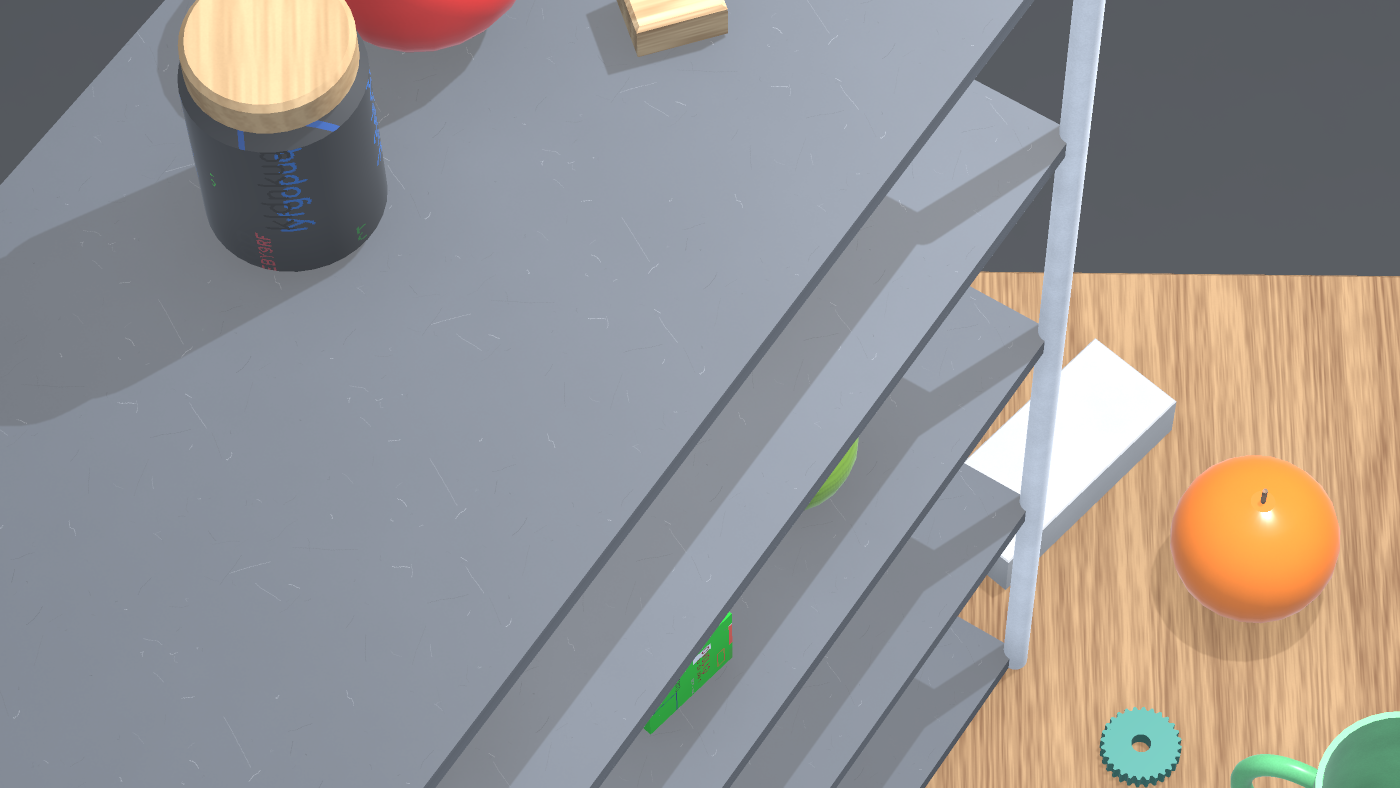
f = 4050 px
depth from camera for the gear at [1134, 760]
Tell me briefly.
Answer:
Maybe 1.88 meters.
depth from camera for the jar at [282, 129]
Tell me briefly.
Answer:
Maybe 1.26 meters.
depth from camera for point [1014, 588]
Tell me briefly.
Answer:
Maybe 1.85 meters.
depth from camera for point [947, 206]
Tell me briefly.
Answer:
Maybe 1.52 meters.
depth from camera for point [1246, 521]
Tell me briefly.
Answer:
Maybe 1.87 meters.
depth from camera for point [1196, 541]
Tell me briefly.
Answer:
Maybe 1.88 meters.
